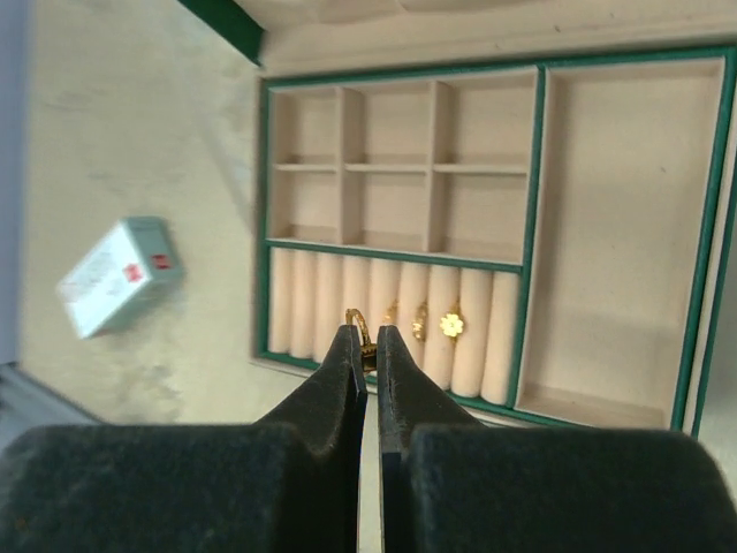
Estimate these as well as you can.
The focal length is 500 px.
farther item, the surface at 700,353 vs the small white carton at 120,275	small white carton at 120,275
the surface at 727,25 depth (inches)	6.8
d_depth(the surface at 268,119, the surface at 529,78) (inches)	2.6
more remote of the surface at 658,421 and the surface at 151,180	surface at 151,180
the surface at 583,260 depth value (inches)	8.7
